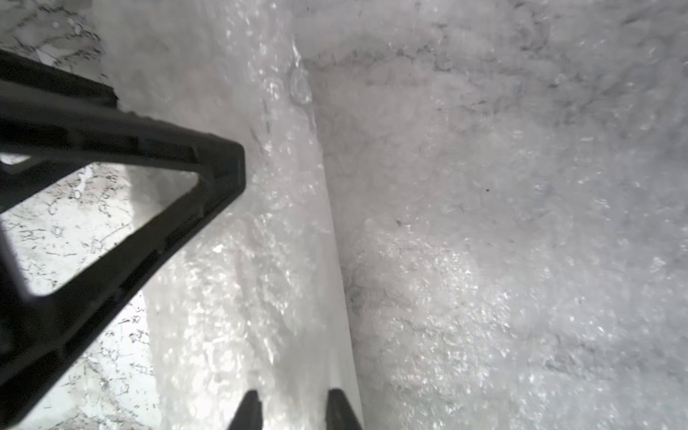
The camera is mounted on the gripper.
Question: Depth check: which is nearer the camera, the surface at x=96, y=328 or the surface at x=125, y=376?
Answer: surface at x=96, y=328

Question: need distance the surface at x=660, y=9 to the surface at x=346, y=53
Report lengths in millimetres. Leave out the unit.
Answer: 142

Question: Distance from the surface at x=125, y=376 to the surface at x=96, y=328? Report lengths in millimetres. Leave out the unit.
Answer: 165

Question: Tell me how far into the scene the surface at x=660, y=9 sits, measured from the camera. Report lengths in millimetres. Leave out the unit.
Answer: 178

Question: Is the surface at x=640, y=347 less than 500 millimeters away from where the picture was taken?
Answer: yes

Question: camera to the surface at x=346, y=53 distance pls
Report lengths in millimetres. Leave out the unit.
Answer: 176

